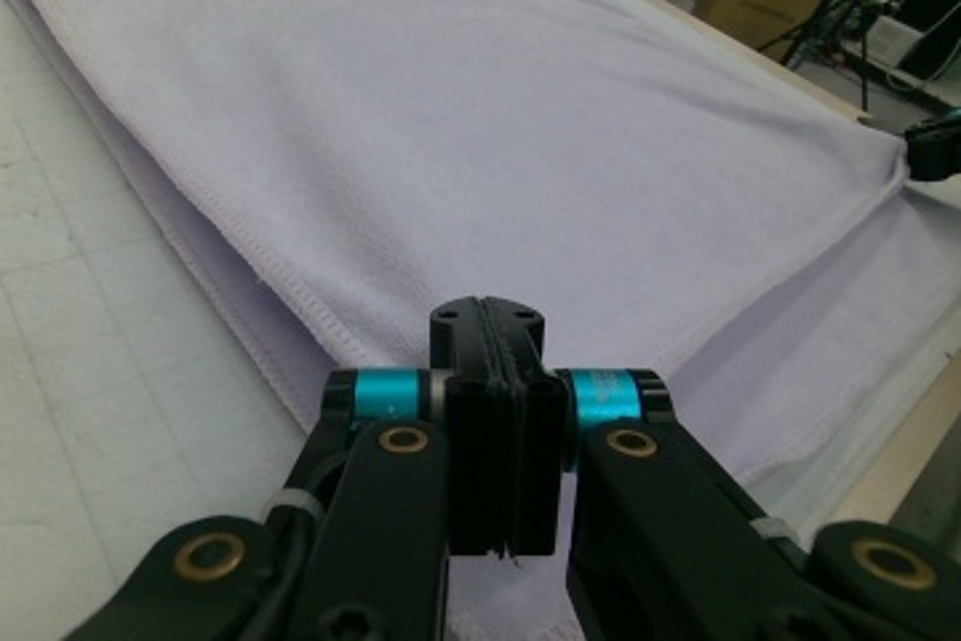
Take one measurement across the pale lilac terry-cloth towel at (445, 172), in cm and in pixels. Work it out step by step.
Real span: about 36.0 cm
Opposite edges: (77, 70), (941, 311)
Span in pixels = sqrt((941 - 77)^2 + (311 - 70)^2) = 897 px
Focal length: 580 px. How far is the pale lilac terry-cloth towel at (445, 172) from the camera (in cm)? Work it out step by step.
Depth = focal length * real span / span in pixels = 580 * 36.0 / 897 = 23.3 cm
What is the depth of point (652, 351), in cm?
18.1
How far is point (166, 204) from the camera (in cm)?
18.1
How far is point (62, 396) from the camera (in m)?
0.132
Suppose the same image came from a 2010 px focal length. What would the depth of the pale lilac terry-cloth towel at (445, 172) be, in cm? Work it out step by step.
Depth = focal length * real span / span in pixels = 2010 * 36.0 / 897 = 80.7 cm
